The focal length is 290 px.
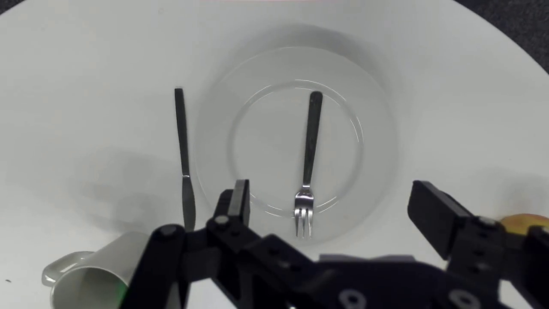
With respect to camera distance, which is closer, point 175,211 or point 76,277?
point 76,277

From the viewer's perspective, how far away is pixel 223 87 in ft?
1.149

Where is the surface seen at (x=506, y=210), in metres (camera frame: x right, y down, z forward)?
(0.334, 0.079, 0.415)

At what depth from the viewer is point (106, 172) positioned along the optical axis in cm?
39.0

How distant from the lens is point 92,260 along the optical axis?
318 mm

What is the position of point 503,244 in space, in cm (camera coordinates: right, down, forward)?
(8.0, 3.1, 10.1)

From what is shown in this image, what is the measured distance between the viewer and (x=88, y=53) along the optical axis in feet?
1.196

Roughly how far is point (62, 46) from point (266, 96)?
25.8cm

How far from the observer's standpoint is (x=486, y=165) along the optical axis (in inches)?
15.89

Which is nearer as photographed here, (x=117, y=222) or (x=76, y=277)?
(x=76, y=277)

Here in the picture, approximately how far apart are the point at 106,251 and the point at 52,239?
4.95 inches

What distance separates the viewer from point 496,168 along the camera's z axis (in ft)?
1.328

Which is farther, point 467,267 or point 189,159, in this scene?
point 189,159

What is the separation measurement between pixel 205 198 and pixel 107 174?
13.4 cm

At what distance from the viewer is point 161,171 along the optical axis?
0.392 m

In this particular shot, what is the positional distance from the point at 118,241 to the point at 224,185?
0.150m

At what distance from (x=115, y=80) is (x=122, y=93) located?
0.018 metres

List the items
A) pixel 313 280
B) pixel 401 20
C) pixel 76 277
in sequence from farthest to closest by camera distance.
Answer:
1. pixel 401 20
2. pixel 76 277
3. pixel 313 280

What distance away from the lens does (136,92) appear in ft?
1.230

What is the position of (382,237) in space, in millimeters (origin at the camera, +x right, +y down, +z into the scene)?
(159, 118, 416)

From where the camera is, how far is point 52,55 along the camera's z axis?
1.193 feet

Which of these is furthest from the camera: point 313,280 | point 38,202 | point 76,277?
point 38,202

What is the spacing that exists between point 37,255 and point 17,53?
268 mm
